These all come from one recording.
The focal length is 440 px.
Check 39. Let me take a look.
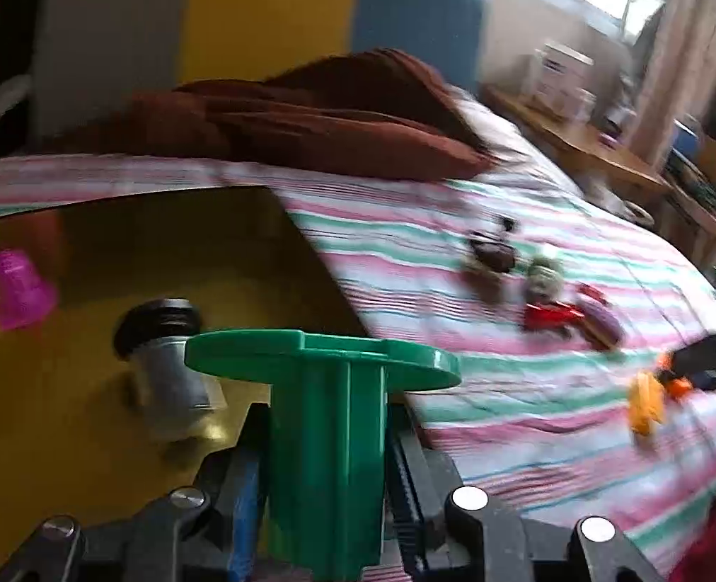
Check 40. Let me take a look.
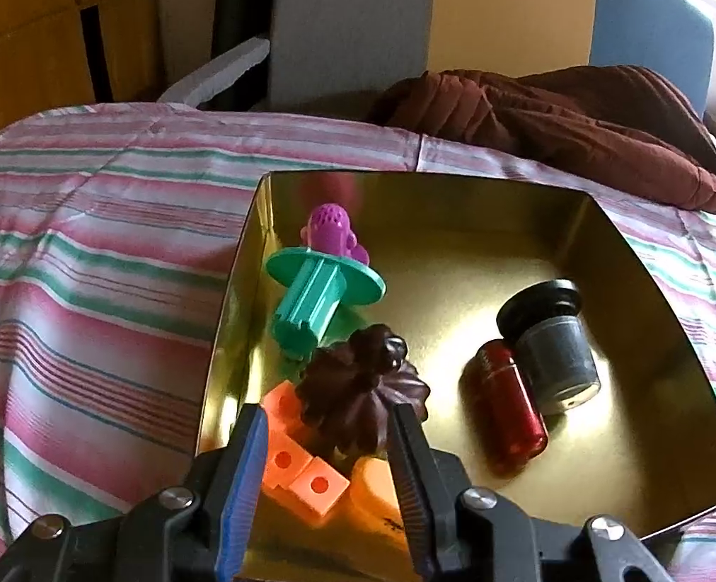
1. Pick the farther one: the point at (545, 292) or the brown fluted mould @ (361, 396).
the point at (545, 292)
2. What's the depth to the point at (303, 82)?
about 96.8 cm
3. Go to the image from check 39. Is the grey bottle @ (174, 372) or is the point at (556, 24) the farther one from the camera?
the point at (556, 24)
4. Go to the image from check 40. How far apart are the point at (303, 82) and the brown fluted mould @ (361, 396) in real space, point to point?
about 96.3 cm
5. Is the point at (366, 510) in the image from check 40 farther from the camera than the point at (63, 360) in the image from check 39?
no
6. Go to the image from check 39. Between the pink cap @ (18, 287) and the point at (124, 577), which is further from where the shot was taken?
the pink cap @ (18, 287)
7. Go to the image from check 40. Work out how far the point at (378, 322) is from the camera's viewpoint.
about 28.7 cm
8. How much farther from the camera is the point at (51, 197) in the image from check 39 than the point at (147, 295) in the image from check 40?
7.1 cm
